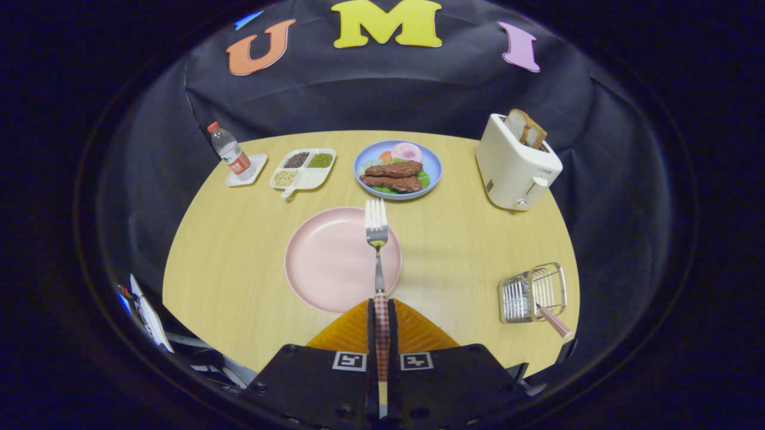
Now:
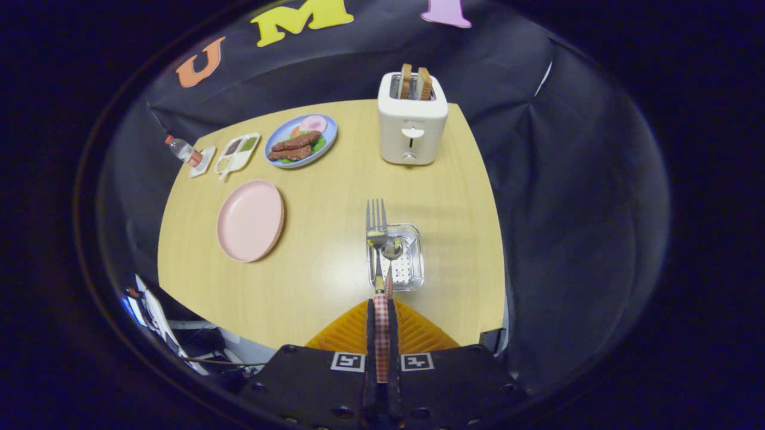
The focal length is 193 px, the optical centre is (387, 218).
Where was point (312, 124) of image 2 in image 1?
[406, 152]
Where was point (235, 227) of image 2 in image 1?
[312, 265]
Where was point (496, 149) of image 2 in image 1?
hidden
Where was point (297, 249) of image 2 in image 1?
[416, 298]
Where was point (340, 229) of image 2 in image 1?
[465, 274]
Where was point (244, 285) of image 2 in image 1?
hidden
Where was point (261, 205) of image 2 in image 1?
[357, 240]
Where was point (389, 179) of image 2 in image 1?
[500, 223]
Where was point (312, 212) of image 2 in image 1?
[432, 255]
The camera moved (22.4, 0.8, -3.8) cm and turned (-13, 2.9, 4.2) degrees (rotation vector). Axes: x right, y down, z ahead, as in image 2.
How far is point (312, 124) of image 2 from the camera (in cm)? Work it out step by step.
In image 1: (406, 152)
Lens distortion: too large to triangulate
Estimated depth: about 45.9 cm
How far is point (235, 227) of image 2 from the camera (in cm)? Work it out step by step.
In image 1: (312, 265)
Lens distortion: too large to triangulate
Estimated depth: about 35.8 cm
